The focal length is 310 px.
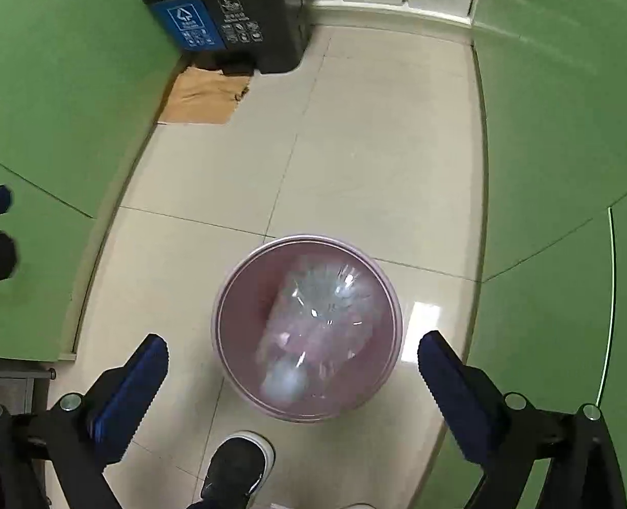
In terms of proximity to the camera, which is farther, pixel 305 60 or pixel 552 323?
pixel 305 60

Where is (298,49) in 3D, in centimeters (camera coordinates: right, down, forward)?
(-3.3, -58.9, 76.4)

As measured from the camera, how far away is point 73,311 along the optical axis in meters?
0.655

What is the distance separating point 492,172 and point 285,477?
29.41 inches

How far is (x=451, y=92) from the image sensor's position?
2.300ft

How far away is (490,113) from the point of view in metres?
0.568

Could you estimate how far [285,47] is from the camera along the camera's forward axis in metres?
0.721

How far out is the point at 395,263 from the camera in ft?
2.015

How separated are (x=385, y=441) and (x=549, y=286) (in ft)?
1.410

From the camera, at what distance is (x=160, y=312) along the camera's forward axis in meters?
0.661

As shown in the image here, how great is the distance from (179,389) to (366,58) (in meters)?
0.993

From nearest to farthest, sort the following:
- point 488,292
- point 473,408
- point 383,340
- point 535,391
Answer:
1. point 473,408
2. point 535,391
3. point 383,340
4. point 488,292

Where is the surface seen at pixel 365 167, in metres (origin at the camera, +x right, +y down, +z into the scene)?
(0.118, -0.195, 0.679)

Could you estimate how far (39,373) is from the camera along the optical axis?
1.982 feet

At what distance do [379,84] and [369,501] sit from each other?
992 millimetres

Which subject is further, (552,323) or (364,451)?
(364,451)

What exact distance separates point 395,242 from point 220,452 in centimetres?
56.1

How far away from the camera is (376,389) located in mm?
314

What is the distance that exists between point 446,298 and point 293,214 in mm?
366

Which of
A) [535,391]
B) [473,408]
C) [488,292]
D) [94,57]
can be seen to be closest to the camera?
[473,408]

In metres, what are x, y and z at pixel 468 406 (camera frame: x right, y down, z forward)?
(0.045, 0.043, 0.074)

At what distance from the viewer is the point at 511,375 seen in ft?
0.993

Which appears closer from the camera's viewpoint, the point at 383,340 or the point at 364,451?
the point at 383,340
